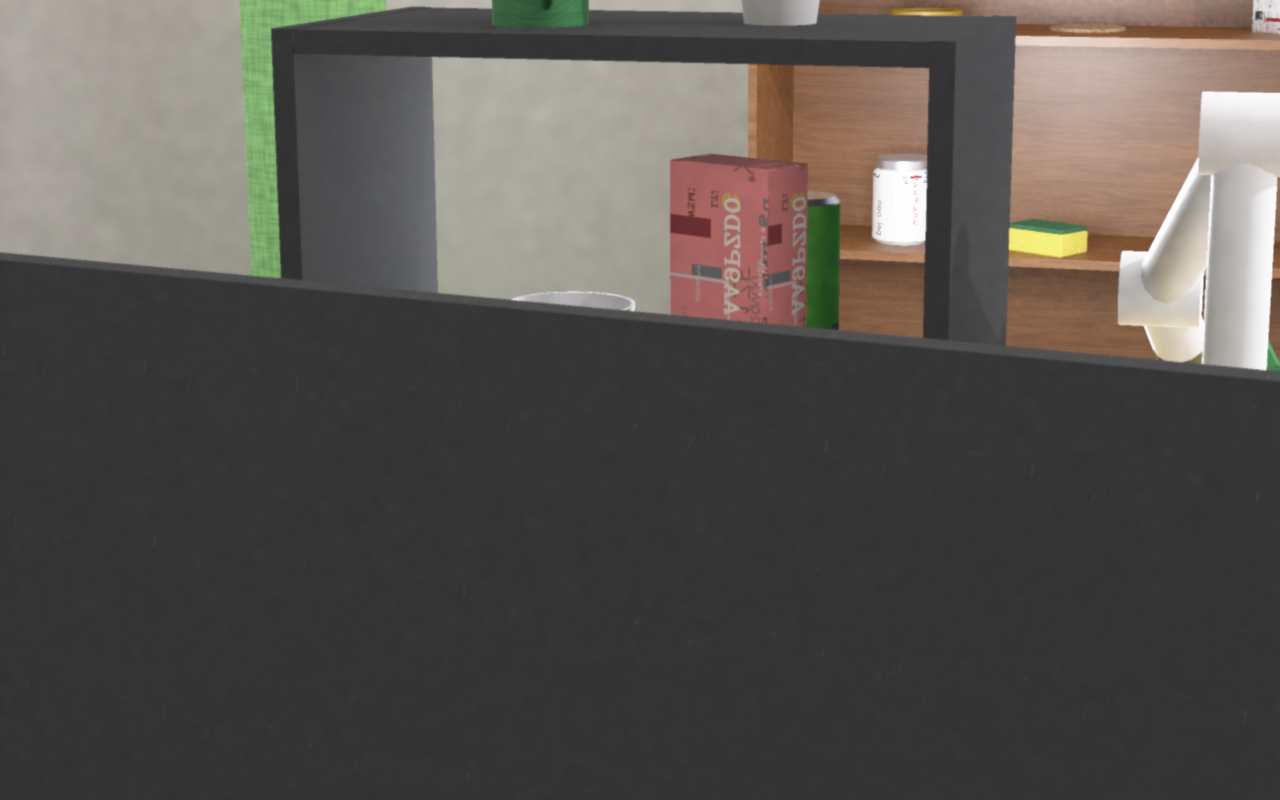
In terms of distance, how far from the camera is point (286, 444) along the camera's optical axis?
4.068ft

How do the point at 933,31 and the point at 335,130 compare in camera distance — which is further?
the point at 335,130

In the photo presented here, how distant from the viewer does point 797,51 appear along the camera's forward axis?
5.179ft

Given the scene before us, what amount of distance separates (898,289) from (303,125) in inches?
65.60

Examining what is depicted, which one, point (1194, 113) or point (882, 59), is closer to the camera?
point (882, 59)

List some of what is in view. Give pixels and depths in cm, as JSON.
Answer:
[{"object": "box", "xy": [738, 239], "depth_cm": 164.9}]

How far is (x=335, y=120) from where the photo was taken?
5.795 feet

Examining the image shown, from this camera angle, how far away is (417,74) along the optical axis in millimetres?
1909

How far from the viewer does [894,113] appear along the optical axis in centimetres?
321.2

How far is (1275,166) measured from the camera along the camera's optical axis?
1.563 metres

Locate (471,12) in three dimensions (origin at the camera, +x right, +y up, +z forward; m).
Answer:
(-0.134, 0.309, 1.862)

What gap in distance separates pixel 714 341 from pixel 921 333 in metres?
2.190

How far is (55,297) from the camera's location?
1.293 metres

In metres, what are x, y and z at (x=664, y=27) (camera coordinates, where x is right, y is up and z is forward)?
(0.018, 0.270, 1.689)

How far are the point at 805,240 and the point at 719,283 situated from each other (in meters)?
0.068

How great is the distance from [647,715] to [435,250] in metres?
0.867

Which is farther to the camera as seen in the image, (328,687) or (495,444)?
(328,687)

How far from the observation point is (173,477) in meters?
1.280
